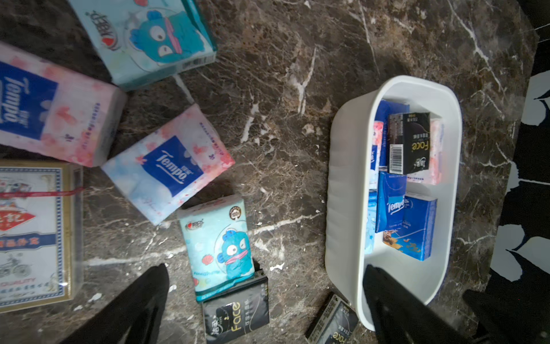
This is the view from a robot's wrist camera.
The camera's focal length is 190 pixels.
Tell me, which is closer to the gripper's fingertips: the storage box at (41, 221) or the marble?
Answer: the storage box
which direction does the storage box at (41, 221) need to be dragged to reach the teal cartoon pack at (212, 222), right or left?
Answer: right
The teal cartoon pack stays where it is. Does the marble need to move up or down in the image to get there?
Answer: down
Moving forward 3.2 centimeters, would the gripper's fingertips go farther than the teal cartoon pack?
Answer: no
